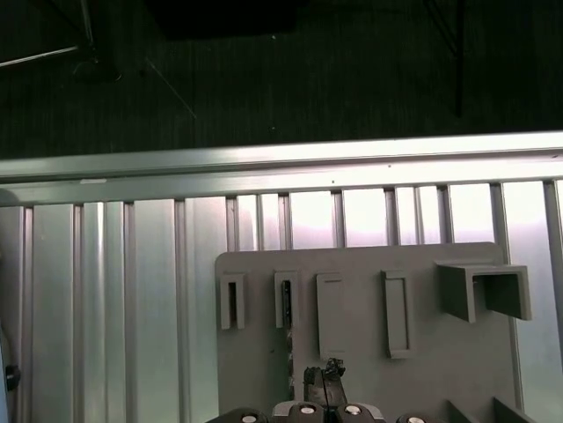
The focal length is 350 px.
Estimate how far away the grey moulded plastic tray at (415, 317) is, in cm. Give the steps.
True size ~ 21.1 cm
Edge pixels: (218, 333), (512, 333)
Size in pixels = 512 - 218 = 294 px
Distance from the camera = focal length * true size / size in pixels = 350 * 21.1 / 294 = 25.1 cm
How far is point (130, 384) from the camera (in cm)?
25.5
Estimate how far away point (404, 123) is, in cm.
103.6
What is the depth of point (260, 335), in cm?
24.8
